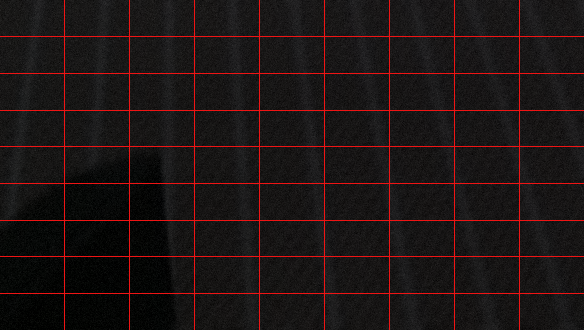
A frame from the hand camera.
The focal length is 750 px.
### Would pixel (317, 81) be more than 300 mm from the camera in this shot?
nope

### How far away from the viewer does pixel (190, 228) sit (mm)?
Pixel (190, 228) sits about 131 mm away.

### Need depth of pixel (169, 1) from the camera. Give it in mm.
It's 160 mm away.

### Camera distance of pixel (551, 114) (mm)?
I'd say 142 mm.

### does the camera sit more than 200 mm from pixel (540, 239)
nope

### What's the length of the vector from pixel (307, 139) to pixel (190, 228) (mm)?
About 27 mm apart.

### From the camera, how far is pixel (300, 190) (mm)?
It's 134 mm away.

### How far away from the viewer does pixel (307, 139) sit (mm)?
I'd estimate 140 mm.

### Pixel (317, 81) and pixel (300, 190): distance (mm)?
Around 25 mm.

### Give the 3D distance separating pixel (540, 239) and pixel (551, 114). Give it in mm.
I get 28 mm.

